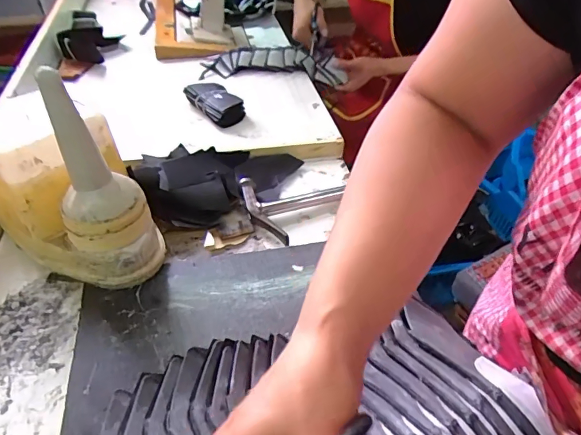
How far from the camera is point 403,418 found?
1.169 feet

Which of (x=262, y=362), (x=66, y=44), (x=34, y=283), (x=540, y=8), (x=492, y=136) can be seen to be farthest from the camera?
(x=66, y=44)

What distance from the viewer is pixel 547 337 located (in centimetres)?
25.5

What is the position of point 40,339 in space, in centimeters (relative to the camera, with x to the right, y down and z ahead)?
(-29.9, 14.6, 52.3)

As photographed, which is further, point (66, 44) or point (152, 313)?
point (66, 44)

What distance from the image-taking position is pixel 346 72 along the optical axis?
3.734 ft

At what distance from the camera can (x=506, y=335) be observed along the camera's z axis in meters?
0.40

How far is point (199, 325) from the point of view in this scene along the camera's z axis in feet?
1.67

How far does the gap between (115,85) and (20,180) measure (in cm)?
79.5

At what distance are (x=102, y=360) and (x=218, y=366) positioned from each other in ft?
0.59

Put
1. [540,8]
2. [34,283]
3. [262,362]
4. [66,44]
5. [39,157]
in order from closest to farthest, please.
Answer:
1. [540,8]
2. [262,362]
3. [39,157]
4. [34,283]
5. [66,44]

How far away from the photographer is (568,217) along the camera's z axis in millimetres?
214

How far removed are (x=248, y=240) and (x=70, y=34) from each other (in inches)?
35.73

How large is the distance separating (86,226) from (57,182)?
0.09 m

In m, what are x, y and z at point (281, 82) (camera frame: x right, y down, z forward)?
(-0.023, -0.336, 1.086)

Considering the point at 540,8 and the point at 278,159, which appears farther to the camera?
the point at 278,159

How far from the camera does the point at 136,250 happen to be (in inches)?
20.77

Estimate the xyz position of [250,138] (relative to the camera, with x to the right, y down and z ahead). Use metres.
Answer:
(-0.076, -0.152, 0.837)

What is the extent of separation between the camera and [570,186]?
0.21 metres

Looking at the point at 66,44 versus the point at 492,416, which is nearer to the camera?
the point at 492,416

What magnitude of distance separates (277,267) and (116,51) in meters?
1.09

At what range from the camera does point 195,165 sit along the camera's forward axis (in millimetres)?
723

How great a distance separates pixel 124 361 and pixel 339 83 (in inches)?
35.34
